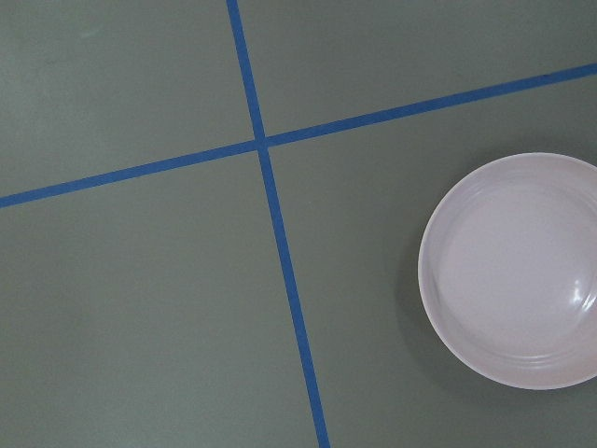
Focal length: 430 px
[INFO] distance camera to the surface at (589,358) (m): 0.365
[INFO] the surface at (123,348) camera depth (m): 0.412
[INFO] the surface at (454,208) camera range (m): 0.380
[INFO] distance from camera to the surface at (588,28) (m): 0.389
